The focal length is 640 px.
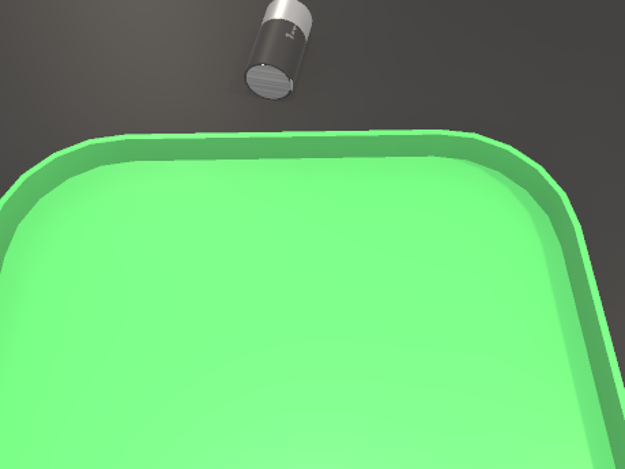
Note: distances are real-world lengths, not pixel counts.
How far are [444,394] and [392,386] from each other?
0.02 m

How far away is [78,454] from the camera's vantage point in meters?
0.24

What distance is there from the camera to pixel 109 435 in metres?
0.25

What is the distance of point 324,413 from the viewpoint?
0.827 ft

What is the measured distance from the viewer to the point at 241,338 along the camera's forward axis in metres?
0.27

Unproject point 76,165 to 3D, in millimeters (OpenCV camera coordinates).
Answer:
(-113, -33, 307)

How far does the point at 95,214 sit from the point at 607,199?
24.6 cm

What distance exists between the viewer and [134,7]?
0.38 meters

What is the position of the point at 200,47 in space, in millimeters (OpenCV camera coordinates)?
(-63, -106, 362)

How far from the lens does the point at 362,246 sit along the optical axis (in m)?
0.29

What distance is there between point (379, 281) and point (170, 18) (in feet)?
0.68

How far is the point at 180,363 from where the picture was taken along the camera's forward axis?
26.3 cm

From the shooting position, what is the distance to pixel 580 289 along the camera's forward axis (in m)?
0.27
